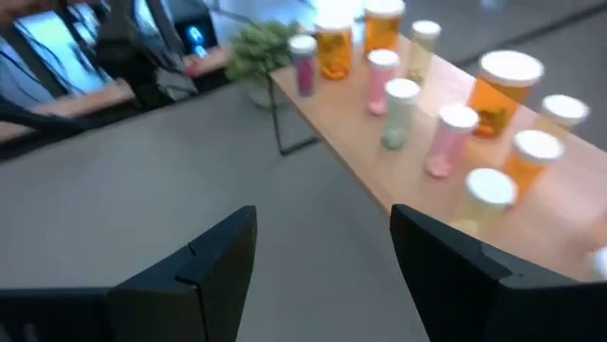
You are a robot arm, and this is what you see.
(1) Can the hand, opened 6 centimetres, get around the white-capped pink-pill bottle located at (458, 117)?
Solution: Yes
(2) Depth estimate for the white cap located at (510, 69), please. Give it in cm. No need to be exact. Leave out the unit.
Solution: 24
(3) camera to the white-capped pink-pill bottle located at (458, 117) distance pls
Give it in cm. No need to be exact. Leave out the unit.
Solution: 22
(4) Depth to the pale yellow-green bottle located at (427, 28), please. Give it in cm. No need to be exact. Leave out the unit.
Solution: 31
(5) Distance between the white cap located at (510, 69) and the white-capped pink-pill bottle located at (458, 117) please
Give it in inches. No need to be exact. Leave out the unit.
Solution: 3
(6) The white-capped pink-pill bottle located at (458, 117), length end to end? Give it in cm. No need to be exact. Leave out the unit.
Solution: 6
